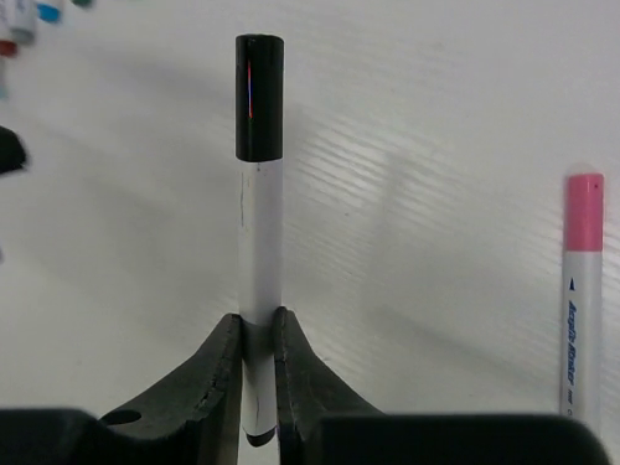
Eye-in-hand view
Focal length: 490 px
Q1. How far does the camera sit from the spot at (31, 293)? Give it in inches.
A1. 11.6 in

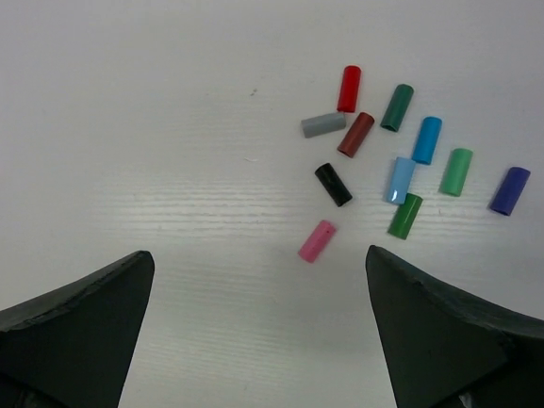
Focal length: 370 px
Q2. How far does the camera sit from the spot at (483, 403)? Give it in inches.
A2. 2.7 in

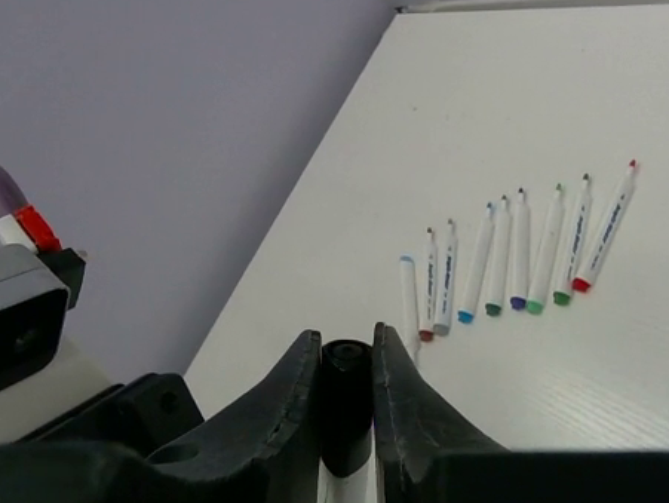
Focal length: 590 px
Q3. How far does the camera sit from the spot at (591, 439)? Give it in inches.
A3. 14.5 in

